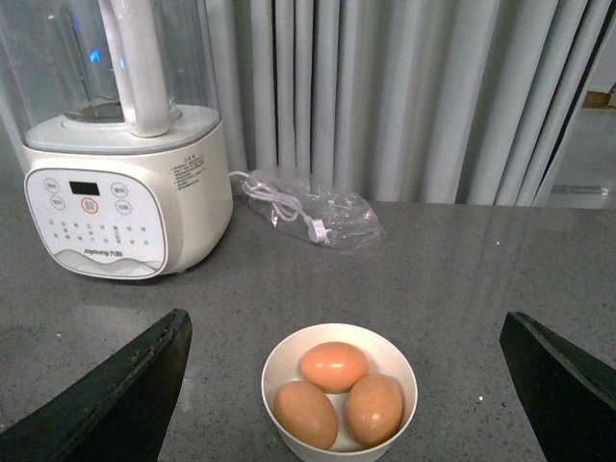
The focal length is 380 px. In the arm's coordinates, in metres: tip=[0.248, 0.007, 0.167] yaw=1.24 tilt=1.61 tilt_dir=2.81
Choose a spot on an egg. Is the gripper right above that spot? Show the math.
Egg: pixel (334, 366)
Spot straight below the gripper: below the image
Gap right in the image ≈ 0.008 m
Gap up in the image ≈ 0.145 m
Image right, in the arm's axes = (cos(yaw), sin(yaw)) = (cos(1.24), sin(1.24)) = (0.325, 0.946)
Image up, in the arm's axes = (-sin(yaw), cos(yaw)) = (-0.946, 0.325)
Move = gap right * image right + gap up * image up = 0.008 * (0.325, 0.946) + 0.145 * (-0.946, 0.325) = (-0.135, 0.055) m
Goal = tip + move = (0.248, 0.007) + (-0.135, 0.055) = (0.113, 0.062) m
Length of the move = sqrt((-0.135)^2 + 0.055^2) = 0.146 m
Lined up (within 0.02 m)? 0.146 >= 0.02, so no
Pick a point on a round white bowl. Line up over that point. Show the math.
Round white bowl: pixel (271, 370)
Spot straight below the gripper: below the image
Gap right in the image ≈ -0.041 m
Gap up in the image ≈ 0.140 m
Image right, in the arm's axes = (cos(yaw), sin(yaw)) = (cos(1.24), sin(1.24)) = (0.325, 0.946)
Image up, in the arm's axes = (-sin(yaw), cos(yaw)) = (-0.946, 0.325)
Move = gap right * image right + gap up * image up = -0.041 * (0.325, 0.946) + 0.140 * (-0.946, 0.325) = (-0.146, 0.007) m
Goal = tip + move = (0.248, 0.007) + (-0.146, 0.007) = (0.102, 0.014) m
Length of the move = sqrt((-0.146)^2 + 0.007^2) = 0.146 m
Already lined up (within 0.02 m)? 0.146 >= 0.02, so no
